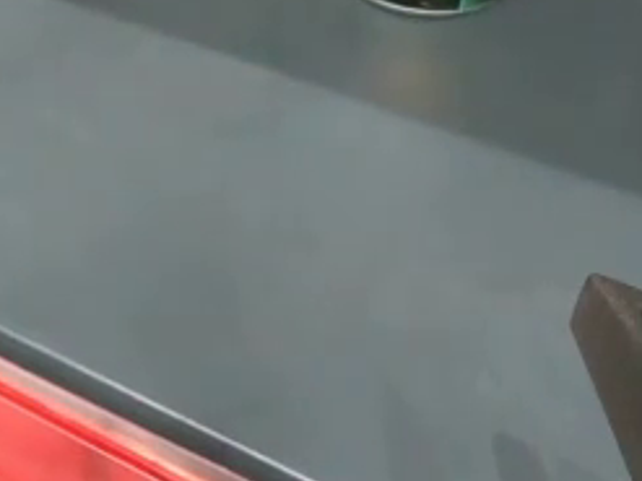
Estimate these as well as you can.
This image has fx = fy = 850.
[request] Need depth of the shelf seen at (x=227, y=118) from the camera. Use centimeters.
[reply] 29.8 centimeters.
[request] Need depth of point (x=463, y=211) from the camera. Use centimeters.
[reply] 27.7 centimeters.
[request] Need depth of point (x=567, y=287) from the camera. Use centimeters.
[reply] 25.7 centimeters.
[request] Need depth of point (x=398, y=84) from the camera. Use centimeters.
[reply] 32.1 centimeters.
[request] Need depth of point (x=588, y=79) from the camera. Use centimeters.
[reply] 33.4 centimeters.
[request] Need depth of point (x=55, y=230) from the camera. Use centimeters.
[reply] 25.2 centimeters.
